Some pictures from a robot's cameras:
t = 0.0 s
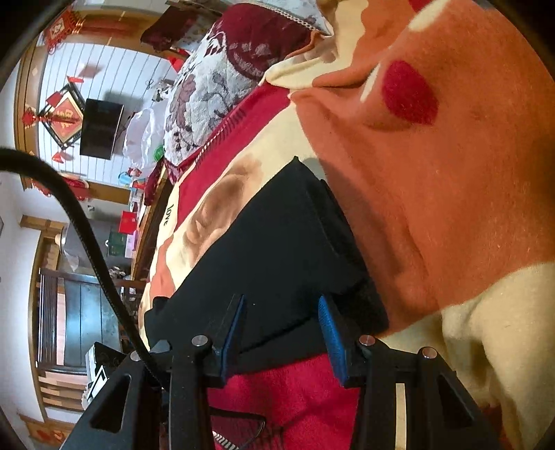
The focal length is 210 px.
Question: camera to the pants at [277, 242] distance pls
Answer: 0.144 m

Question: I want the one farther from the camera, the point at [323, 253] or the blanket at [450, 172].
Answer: the point at [323, 253]

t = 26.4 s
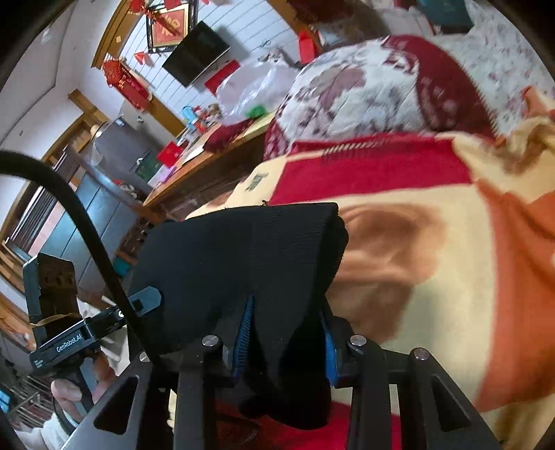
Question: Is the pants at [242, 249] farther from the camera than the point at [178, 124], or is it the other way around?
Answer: the point at [178, 124]

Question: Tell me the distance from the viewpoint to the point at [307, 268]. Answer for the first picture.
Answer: 0.124 m

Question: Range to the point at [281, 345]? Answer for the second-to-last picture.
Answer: 0.138 m

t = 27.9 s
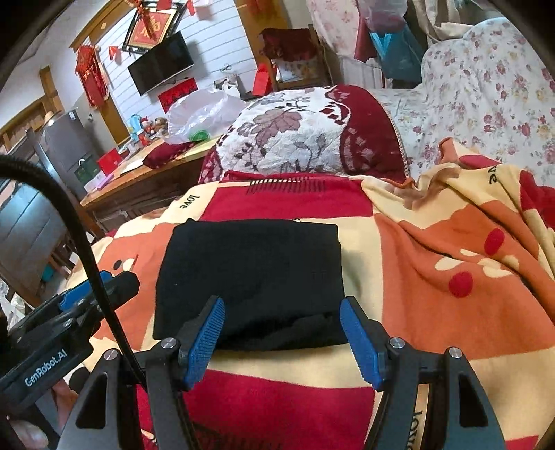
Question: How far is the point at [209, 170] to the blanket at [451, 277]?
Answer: 0.553 m

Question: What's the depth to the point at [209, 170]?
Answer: 0.517 m

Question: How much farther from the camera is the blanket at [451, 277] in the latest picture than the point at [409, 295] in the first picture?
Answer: 0.059 m

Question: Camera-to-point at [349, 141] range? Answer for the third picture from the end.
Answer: 0.140 m

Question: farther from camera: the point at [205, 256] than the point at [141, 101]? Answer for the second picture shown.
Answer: no

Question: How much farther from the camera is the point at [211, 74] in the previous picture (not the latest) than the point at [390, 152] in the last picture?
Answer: 1.185 m

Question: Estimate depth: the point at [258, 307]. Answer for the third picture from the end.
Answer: 0.151 m

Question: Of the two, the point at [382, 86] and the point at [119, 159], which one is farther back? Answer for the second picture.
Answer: the point at [119, 159]

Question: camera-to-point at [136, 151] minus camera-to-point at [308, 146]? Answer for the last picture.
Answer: 0.918 m

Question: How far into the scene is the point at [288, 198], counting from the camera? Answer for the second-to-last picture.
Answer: 0.330 m

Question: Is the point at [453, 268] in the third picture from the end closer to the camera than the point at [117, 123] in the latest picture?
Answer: yes

